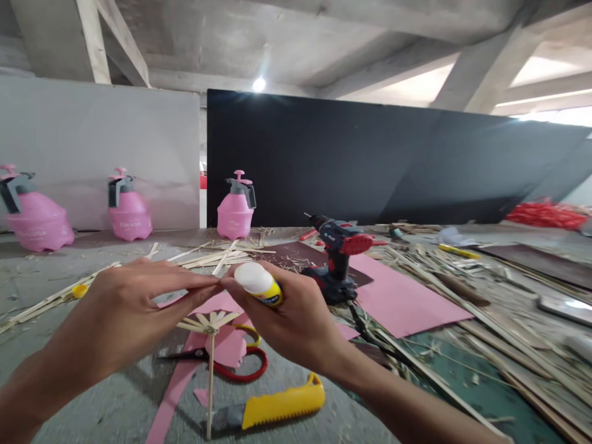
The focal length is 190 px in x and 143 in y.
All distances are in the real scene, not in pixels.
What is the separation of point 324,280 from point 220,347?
0.882 feet

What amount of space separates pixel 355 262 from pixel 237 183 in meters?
0.484

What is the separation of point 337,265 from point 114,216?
631mm

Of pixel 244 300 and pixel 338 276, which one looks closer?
pixel 244 300

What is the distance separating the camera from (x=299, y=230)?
88.6 centimetres

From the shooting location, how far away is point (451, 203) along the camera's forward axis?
4.032 feet

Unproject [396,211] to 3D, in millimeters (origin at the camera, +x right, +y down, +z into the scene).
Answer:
(437, -69, 1132)

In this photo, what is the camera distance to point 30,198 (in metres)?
0.302

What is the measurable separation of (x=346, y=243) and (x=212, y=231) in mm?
521

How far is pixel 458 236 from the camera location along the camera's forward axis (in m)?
0.999

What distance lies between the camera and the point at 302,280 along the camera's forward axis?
6.63 inches

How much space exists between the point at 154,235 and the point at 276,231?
491 mm

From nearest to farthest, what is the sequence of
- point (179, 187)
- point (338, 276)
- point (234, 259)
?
point (338, 276)
point (234, 259)
point (179, 187)

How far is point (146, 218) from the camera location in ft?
1.709

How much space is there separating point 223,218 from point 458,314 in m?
0.629

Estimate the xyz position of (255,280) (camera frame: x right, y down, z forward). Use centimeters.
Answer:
(-2.7, 5.3, 13.2)

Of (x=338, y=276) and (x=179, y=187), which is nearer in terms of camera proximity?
(x=338, y=276)

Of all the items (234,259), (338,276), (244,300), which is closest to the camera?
(244,300)

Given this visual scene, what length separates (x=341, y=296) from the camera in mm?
456

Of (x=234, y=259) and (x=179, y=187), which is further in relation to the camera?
(x=179, y=187)

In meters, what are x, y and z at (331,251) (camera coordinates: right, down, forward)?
(0.065, 0.078, 0.440)

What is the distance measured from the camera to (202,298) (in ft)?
0.485

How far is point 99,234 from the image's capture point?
513mm
